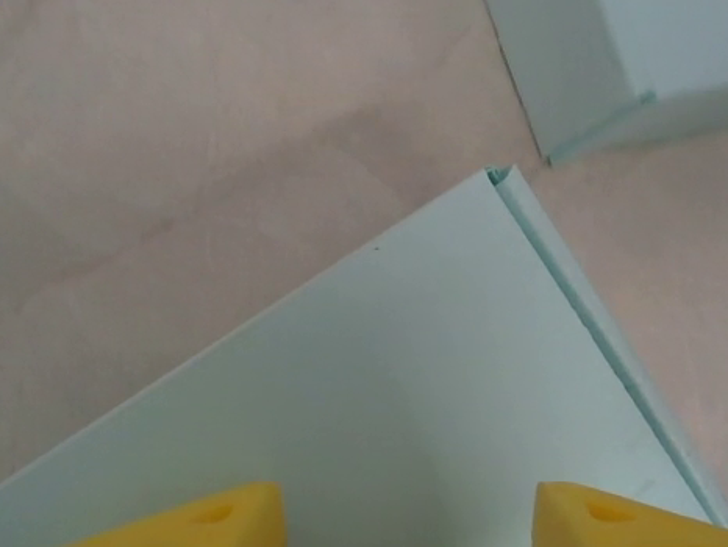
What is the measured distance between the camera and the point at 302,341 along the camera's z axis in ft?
0.344

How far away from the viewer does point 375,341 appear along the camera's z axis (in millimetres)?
108

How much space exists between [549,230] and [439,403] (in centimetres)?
4.3

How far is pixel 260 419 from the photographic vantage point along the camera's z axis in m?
0.100

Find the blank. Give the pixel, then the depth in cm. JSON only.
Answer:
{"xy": [381, 407], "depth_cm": 10.6}

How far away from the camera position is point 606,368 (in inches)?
4.74

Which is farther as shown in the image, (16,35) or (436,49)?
(436,49)

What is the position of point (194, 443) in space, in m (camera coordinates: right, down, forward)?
(-0.026, 0.027, 0.097)

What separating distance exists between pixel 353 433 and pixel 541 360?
0.039 meters

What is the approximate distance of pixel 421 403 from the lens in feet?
0.354

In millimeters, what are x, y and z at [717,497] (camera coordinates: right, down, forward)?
(74, 47, 122)

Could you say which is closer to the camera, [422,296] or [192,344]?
[422,296]

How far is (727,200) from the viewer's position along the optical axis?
0.203 m

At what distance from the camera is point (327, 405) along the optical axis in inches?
4.08

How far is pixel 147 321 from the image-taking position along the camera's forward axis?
135mm

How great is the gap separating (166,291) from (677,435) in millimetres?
113

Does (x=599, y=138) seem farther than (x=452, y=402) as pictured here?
Yes

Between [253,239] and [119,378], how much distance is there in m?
0.042
